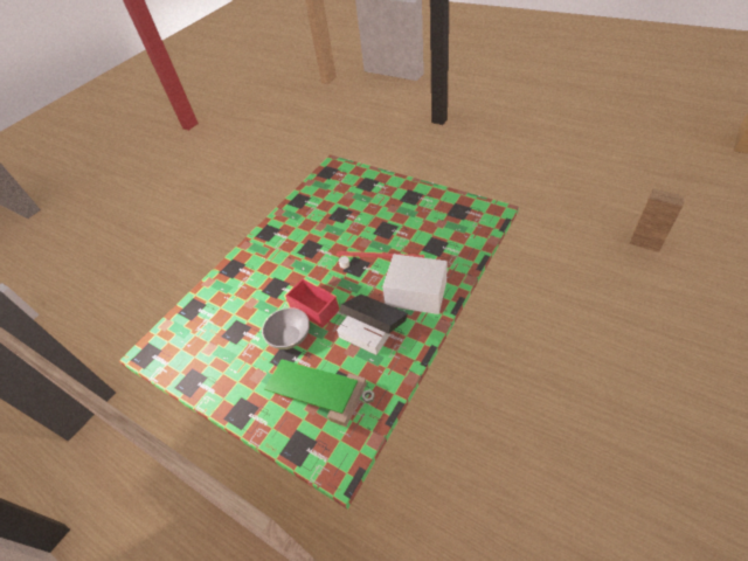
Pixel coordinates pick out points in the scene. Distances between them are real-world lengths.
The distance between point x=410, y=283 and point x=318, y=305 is 0.27 metres.
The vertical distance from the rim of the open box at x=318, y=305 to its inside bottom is 0.06 metres.
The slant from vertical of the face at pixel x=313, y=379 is 82°.
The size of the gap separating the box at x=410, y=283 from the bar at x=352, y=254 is 0.06 metres.
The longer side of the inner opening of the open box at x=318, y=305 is 0.11 metres.
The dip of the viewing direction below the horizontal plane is 49°.
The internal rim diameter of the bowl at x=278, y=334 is 0.12 metres.
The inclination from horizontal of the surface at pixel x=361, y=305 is 30°.
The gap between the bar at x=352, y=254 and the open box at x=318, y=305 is 0.15 metres.
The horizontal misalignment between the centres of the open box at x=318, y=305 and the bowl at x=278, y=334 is 0.10 metres.
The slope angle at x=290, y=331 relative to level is 2°.
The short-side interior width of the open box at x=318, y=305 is 0.06 metres.
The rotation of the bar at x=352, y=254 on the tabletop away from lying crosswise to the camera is 9°.
